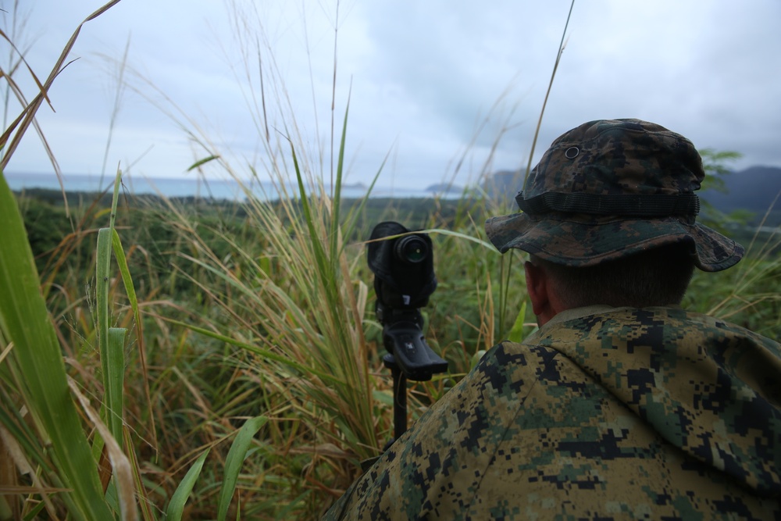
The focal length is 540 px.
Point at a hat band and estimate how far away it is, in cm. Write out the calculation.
Pixel: (611, 203)
Edge pixels: (515, 201), (698, 205)
Size in pixels = √((698 - 515)² + (205 - 201)²) = 183 px
Actual size ≈ 21.8 cm
Depth = focal length · actual size / size in pixels = 540 · 21.8 / 183 = 64.3 cm
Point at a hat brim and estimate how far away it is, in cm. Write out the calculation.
Pixel: (609, 238)
Edge pixels: (487, 233), (743, 250)
Size in pixels = √((743 - 487)² + (250 - 233)²) = 257 px
Actual size ≈ 30.6 cm
Depth = focal length · actual size / size in pixels = 540 · 30.6 / 257 = 64.3 cm
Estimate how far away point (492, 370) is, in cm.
57.1
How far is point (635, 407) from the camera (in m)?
0.530
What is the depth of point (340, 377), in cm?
89.7
